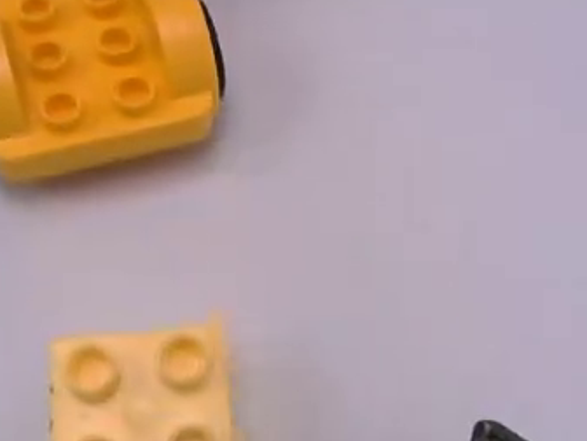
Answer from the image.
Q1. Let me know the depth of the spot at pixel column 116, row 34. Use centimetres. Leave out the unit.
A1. 15.6

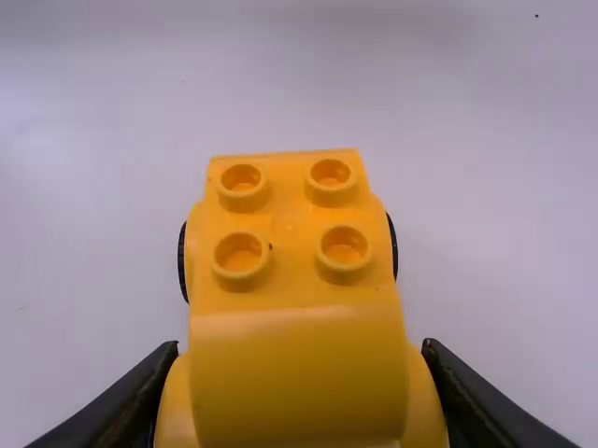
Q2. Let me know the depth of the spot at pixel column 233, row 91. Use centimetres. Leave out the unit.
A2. 19.4

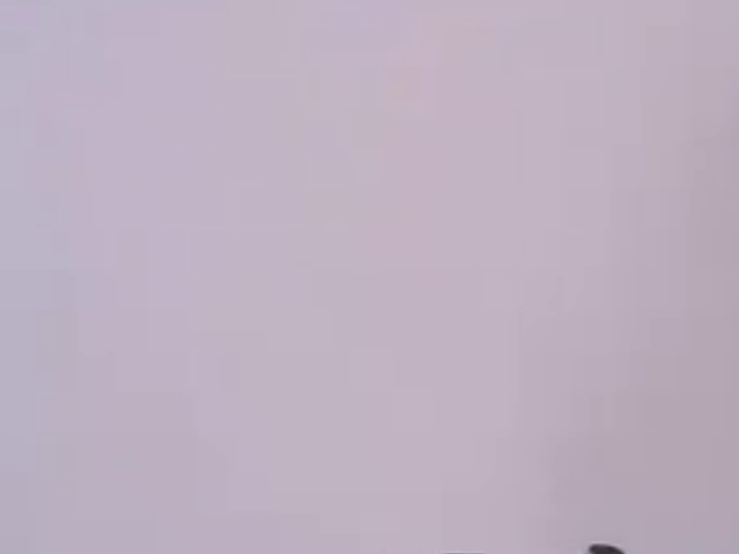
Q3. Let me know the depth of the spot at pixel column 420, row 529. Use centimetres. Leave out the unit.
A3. 26.1

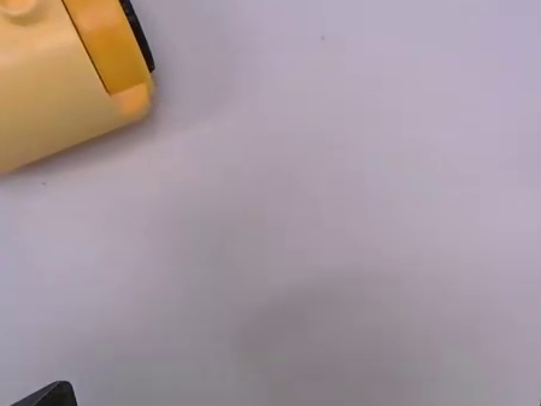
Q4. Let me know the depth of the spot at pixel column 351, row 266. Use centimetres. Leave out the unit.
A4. 15.3

